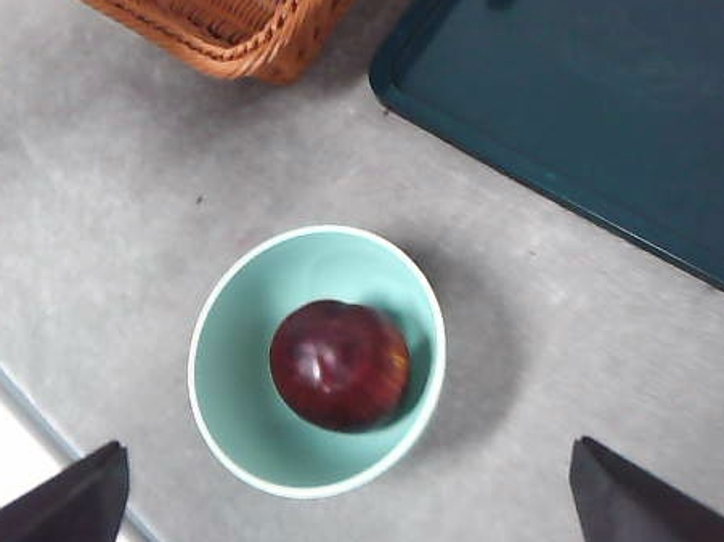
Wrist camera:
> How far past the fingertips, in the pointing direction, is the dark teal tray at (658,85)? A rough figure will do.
about 26 cm
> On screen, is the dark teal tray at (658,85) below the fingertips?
no
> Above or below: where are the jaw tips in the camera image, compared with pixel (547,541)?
above
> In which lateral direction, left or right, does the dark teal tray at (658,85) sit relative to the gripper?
right
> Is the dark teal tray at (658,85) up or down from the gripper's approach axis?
up
